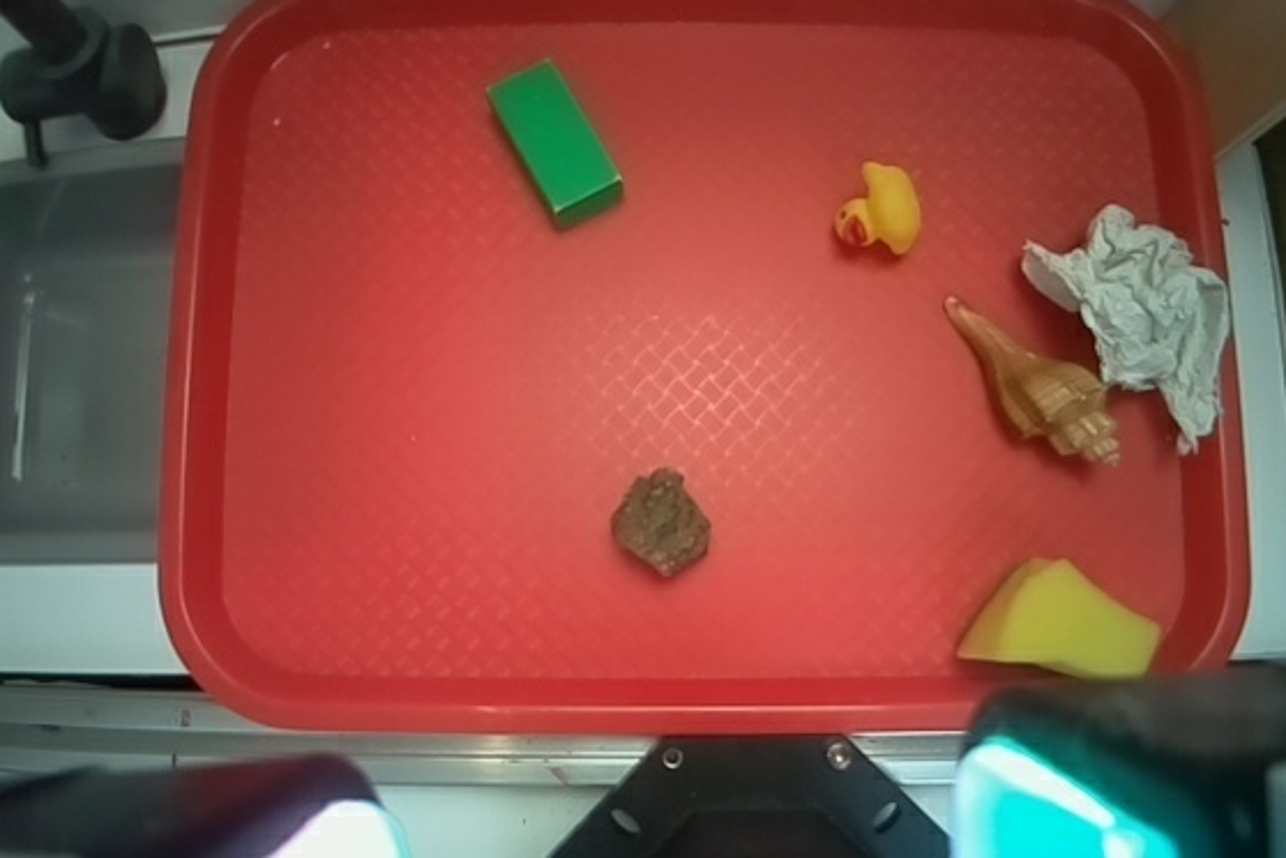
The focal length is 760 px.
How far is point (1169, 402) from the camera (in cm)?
28.5
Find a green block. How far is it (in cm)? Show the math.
Location: (554, 141)
Endpoints: (522, 162), (590, 124)
Span in pixels = sqrt((590 - 522)^2 + (162 - 124)^2) = 78 px
Physical span: about 3.1 cm
Distance from the camera = focal length * physical span / span in pixels = 760 * 3.1 / 78 = 30.2 cm
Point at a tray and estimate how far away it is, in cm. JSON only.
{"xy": [402, 637], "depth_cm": 28.9}
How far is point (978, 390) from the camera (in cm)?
30.1
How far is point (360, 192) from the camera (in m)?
0.30
